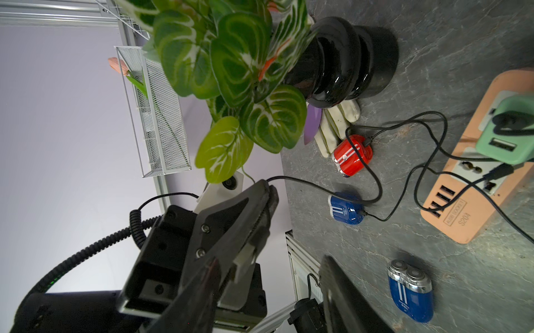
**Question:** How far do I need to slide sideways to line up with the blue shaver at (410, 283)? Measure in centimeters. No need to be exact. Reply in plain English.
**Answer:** Compared with the fingertips, the blue shaver at (410, 283) sits off to the side by 20 centimetres right.

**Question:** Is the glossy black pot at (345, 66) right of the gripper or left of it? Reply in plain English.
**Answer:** To line up with the glossy black pot at (345, 66), the gripper must shift right.

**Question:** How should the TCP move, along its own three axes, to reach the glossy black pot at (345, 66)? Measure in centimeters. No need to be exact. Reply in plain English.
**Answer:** The hand-frame displacement from the fingertips to the glossy black pot at (345, 66) is 9 centimetres right, 8 centimetres up and 18 centimetres forward.

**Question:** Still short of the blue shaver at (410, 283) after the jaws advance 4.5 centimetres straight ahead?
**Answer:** yes

